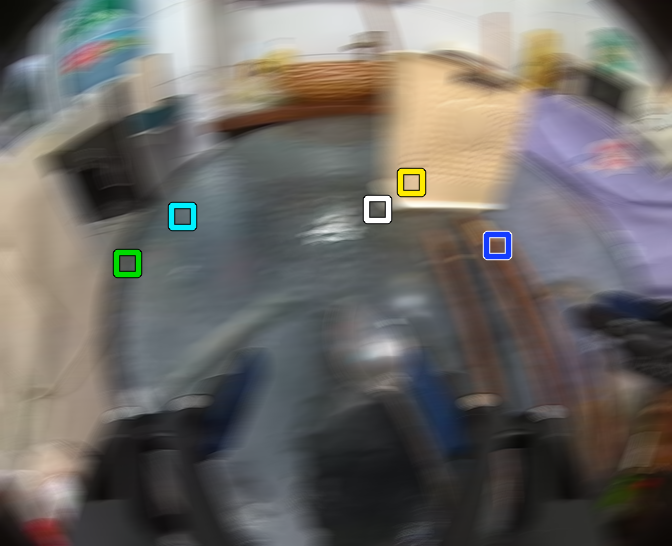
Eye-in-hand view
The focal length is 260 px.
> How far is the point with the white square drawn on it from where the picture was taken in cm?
25.1
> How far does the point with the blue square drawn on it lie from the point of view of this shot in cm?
21.1
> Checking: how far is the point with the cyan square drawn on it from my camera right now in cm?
25.8
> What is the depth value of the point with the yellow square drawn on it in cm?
22.9
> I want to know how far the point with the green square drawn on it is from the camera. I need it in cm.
21.0
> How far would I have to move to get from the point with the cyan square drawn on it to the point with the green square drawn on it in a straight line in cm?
8.7
